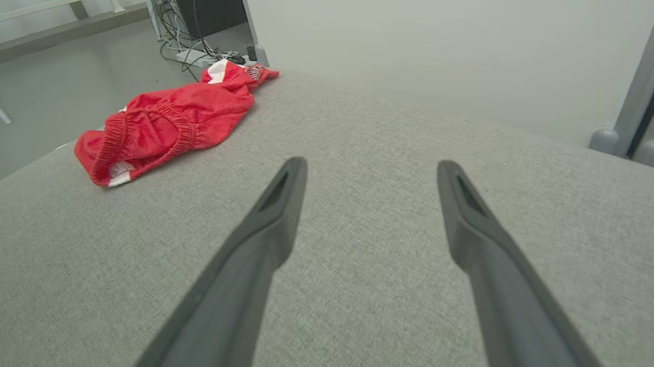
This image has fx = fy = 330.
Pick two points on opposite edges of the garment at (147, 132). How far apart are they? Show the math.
Physical size: about 22.8 cm
Endpoints: (80, 161), (259, 85)
Size in pixels = sqrt((259 - 80)^2 + (161 - 85)^2) = 194 px
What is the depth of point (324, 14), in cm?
83.0
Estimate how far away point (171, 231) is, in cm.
27.2
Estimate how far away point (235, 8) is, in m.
1.929
